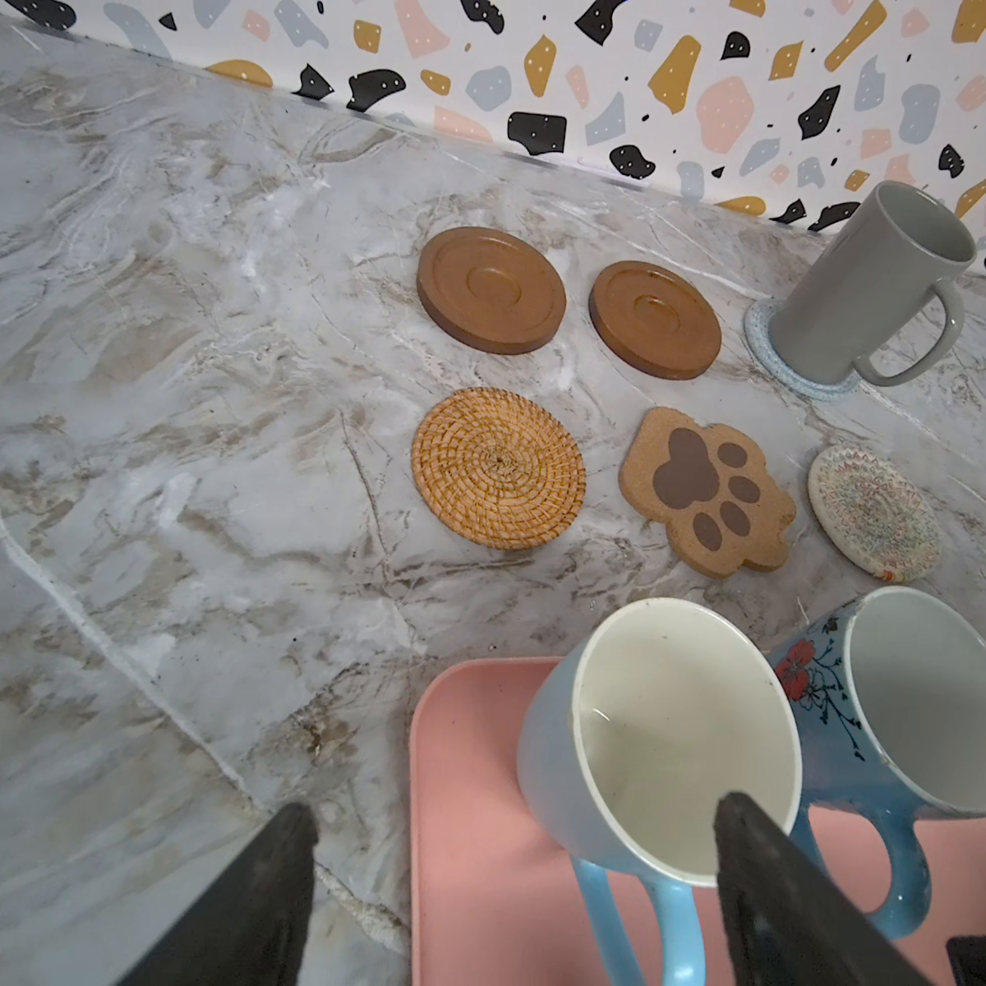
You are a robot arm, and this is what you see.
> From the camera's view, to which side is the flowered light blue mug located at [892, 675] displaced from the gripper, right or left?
right
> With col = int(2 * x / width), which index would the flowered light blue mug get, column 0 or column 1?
column 1
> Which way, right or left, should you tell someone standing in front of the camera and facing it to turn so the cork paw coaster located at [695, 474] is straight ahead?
left
